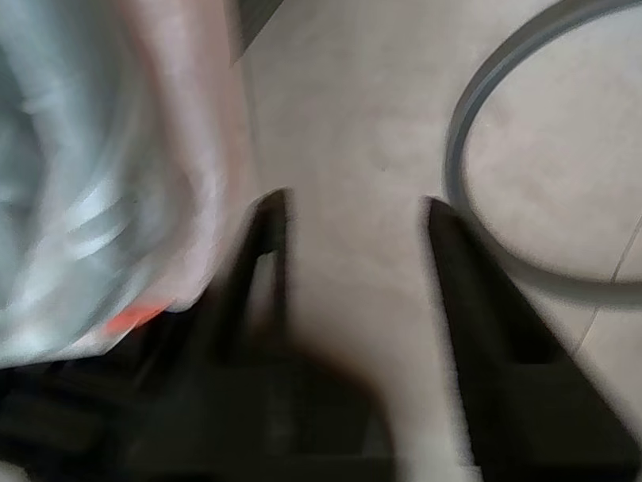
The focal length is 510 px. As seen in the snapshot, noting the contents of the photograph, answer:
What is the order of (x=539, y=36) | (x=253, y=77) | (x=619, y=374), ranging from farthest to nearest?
(x=619, y=374) > (x=253, y=77) > (x=539, y=36)

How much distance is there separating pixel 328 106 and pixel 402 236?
0.137 metres

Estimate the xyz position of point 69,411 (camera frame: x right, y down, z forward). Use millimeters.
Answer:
(-209, 141, 422)

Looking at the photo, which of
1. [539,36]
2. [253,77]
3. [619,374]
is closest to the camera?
[539,36]

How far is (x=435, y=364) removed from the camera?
56.7 centimetres

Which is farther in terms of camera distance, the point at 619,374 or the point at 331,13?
the point at 619,374

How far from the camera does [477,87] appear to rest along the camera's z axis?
343 mm

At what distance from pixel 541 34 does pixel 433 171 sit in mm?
127

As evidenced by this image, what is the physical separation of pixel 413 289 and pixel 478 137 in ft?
0.578

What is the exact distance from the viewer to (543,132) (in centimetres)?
35.5

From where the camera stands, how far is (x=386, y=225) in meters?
0.452

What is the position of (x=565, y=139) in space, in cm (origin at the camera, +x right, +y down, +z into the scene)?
(17.1, -7.1, 35.4)

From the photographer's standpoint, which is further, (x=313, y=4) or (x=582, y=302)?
(x=582, y=302)

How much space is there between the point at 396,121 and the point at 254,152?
0.423 feet

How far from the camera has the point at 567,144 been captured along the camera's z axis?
35.6 centimetres

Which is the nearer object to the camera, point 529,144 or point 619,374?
point 529,144

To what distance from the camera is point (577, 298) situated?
44.0 centimetres

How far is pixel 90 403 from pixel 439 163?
0.349 meters

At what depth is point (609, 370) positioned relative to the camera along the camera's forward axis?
1.635ft

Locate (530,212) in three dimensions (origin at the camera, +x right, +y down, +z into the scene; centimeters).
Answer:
(16.5, -2.3, 40.2)

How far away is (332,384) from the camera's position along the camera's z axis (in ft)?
2.031

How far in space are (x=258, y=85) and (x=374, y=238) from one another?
16.9 centimetres

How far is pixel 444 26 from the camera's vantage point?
12.91 inches
